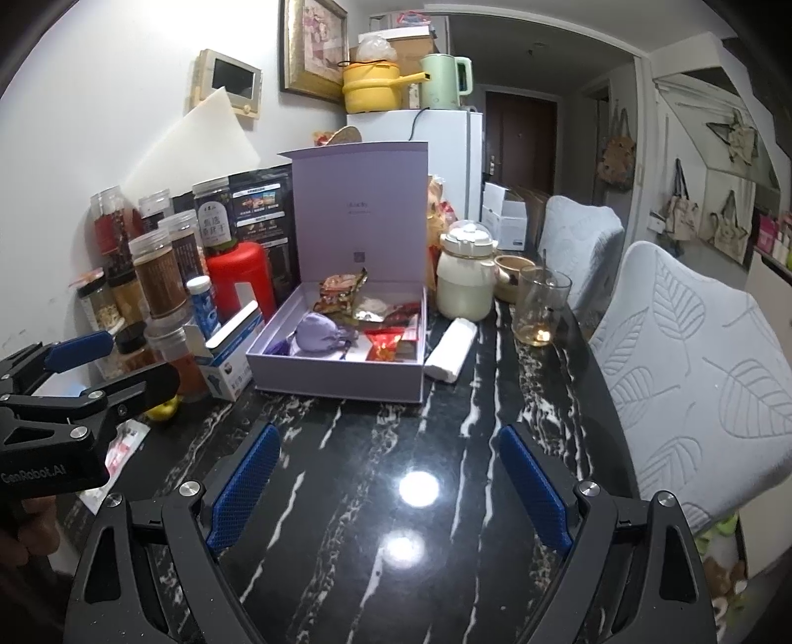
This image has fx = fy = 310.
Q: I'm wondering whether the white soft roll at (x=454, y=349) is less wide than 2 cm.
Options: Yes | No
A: No
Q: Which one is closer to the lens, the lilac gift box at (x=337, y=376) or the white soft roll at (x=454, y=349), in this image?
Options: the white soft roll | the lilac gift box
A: the lilac gift box
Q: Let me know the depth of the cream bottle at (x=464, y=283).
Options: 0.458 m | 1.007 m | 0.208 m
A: 0.458 m
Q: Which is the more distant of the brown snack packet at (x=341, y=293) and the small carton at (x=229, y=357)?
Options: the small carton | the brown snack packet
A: the brown snack packet
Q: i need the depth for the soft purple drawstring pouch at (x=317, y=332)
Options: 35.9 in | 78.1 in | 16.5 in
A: 16.5 in
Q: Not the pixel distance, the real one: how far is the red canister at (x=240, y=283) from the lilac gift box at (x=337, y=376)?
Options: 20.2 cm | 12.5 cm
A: 20.2 cm
